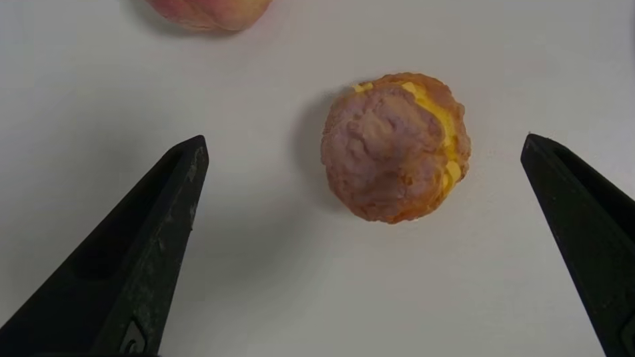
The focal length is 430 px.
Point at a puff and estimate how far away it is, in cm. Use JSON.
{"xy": [396, 147], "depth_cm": 19.0}
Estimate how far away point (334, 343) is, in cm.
25.1
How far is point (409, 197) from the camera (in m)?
0.195
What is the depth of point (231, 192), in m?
0.263
